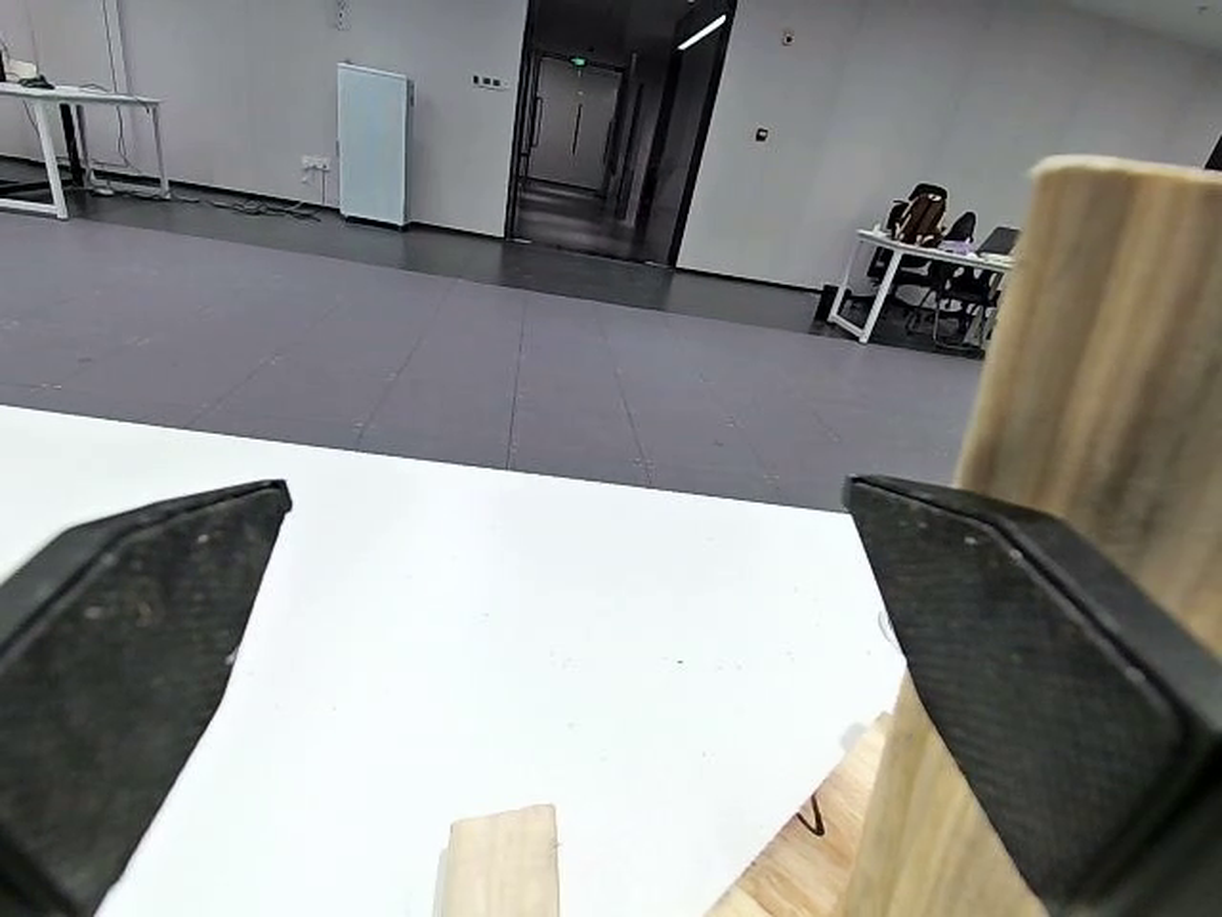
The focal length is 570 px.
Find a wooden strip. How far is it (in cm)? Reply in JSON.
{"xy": [503, 874], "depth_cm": 19.2}
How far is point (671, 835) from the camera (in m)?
0.216
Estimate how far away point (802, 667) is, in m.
0.306
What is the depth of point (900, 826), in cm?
12.0
